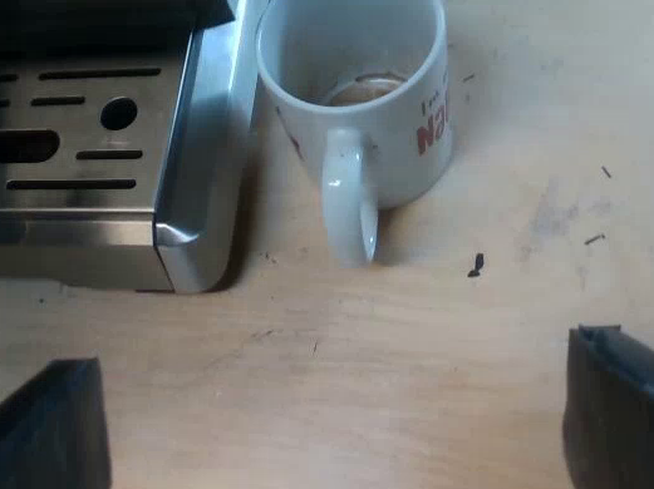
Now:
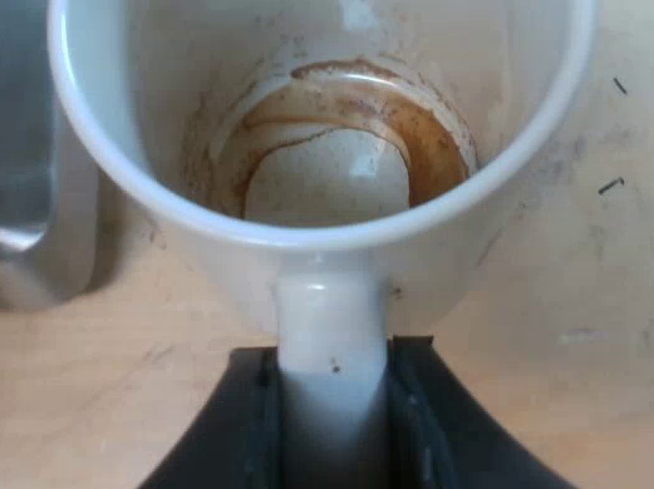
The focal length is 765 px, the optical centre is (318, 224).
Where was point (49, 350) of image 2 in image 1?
[189, 327]
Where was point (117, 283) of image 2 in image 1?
[239, 285]
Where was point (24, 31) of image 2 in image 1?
[202, 113]
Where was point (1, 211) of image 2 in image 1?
[176, 215]
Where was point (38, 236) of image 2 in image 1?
[195, 236]
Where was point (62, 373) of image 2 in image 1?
[196, 343]
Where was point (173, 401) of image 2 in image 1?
[269, 368]
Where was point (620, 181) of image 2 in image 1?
[602, 236]
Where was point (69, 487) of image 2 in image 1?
[193, 420]
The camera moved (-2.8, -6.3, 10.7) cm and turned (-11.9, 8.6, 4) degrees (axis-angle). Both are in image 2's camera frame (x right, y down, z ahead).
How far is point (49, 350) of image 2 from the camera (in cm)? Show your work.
Match in image 1: (189, 327)
Lens distortion: small
Corrected for the turn = (189, 327) rotated by (11.9, -8.6, -4) degrees = (70, 181)
Shift in y = 181 - 350 = -169 px
Pixels from centre = 181 - 224 = -43 px
Depth = (focal length * move down - pixels from centre * move ahead) / shift = (765 * (-6.3) - (-43) * 10.7) / (-169) = (-4819.5 - (-460.1)) / (-169) = -4359.4 / (-169) = 25.8 cm
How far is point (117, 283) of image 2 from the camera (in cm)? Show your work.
Match in image 1: (239, 285)
Lens distortion: small
Corrected for the turn = (239, 285) rotated by (11.9, -8.6, -4) degrees = (118, 134)
Shift in y = 134 - 283 = -149 px
Pixels from centre = 134 - 224 = -90 px
Depth = (focal length * move down - pixels from centre * move ahead) / shift = (765 * (-6.3) - (-90) * 10.7) / (-149) = (-4819.5 - (-963)) / (-149) = -3856.5 / (-149) = 25.9 cm
